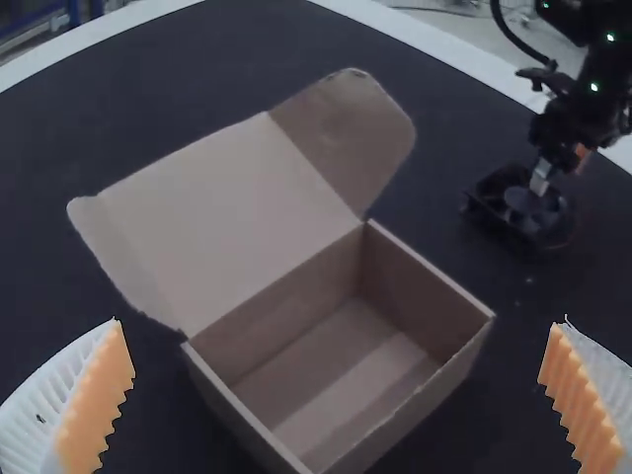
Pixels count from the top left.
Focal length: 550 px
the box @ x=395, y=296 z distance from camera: 444 mm
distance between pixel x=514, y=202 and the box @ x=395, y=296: 175 mm
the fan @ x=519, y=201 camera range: 526 mm
